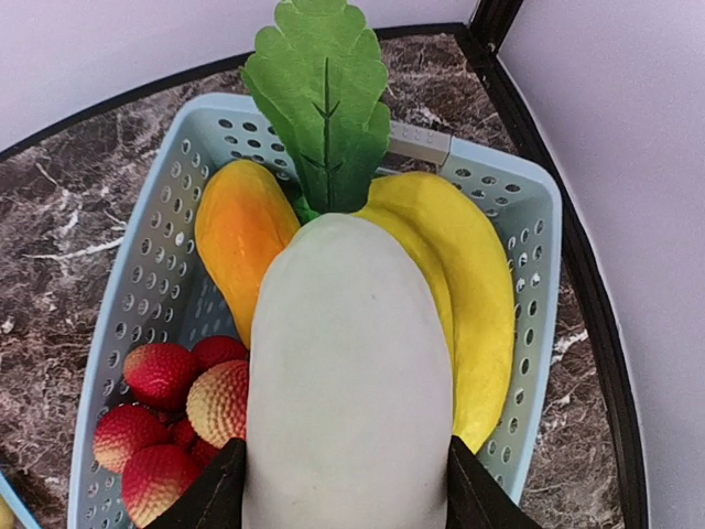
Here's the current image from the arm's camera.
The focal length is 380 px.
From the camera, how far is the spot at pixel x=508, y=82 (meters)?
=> 0.348 meters.
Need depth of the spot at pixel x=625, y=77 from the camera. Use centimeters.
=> 21.2 centimeters.
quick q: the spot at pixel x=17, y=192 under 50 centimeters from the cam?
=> Yes.
